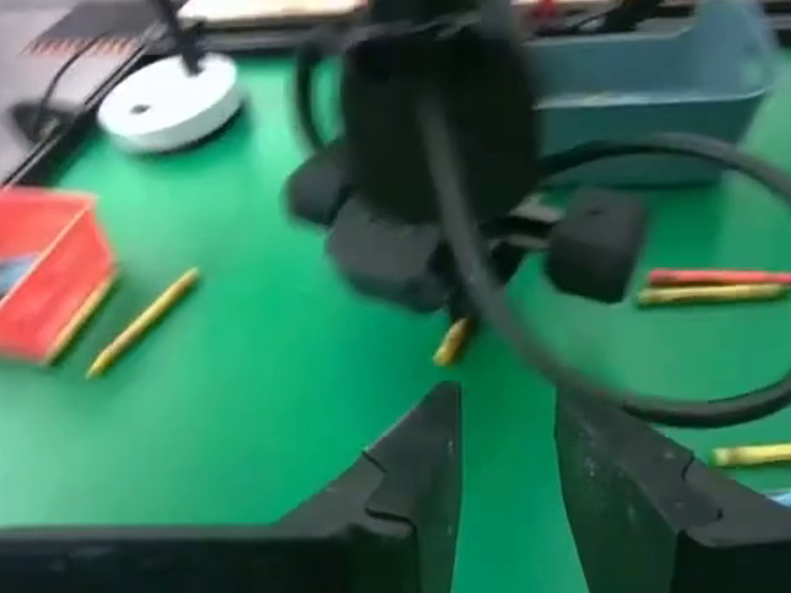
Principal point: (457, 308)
Taking the point where the gripper's fingers meet when closed as the origin, give the x, y, z location of the yellow crayon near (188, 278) in centimetres along the camera axes, x right, y down, z forward.
(-20.1, -4.0, 29.5)
